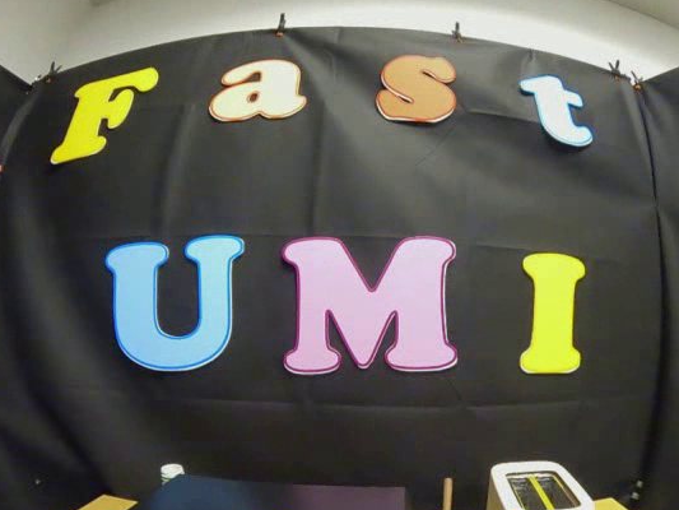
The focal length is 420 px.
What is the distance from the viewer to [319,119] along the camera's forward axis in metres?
0.933

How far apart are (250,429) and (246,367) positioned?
0.146 meters

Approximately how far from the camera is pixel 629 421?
76.4 cm

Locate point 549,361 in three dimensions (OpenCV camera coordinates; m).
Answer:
(0.459, 0.253, 0.802)

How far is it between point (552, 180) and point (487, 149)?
0.178m

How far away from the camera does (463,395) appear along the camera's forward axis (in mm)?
786

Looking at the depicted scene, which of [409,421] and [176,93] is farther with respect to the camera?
[176,93]

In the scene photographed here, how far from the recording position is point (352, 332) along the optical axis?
821mm

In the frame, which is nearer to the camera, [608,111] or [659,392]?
[659,392]

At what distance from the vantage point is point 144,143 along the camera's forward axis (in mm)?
931

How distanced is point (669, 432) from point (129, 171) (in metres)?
1.536

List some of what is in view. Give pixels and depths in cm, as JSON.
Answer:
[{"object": "white pop-up toaster", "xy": [542, 497], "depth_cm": 39.9}]

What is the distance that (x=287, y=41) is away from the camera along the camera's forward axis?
100.6 centimetres

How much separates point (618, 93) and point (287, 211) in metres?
1.064

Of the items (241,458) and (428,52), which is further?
(428,52)

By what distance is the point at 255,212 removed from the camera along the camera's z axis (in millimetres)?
883

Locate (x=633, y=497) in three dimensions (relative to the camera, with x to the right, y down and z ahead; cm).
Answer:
(77.6, 70.1, 71.3)

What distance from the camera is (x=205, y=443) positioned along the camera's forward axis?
768 mm
